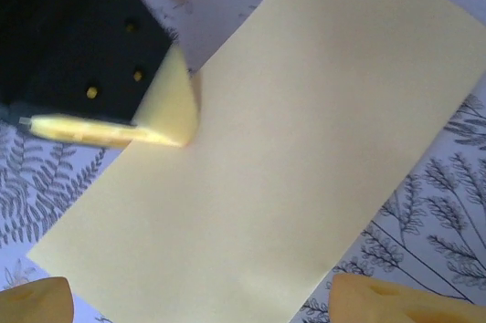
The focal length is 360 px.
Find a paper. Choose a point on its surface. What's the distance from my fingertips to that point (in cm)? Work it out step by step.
Where the fingertips would meet: pixel (200, 293), depth ≈ 9.3 cm
Paper: pixel (198, 244), depth ≈ 16.1 cm
Forward = object depth - fingertip depth = 16.1 - 9.3 = 6.8 cm
Right of the fingertips ≈ 0.0 cm
Down from the fingertips ≈ 0.4 cm
Straight-line distance = √(forward² + right² + down²) = √(6.8² + 0.0² + 0.4²) = 6.8 cm
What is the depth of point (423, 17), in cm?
17.8
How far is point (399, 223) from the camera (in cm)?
15.3
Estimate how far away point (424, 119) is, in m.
0.163
